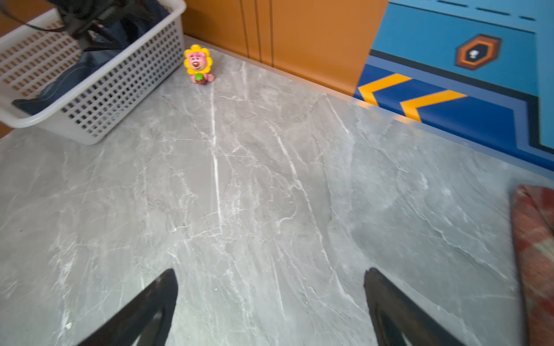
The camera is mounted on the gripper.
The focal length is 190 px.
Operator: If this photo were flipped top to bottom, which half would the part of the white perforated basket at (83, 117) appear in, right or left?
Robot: left
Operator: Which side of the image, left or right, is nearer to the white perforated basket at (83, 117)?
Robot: left
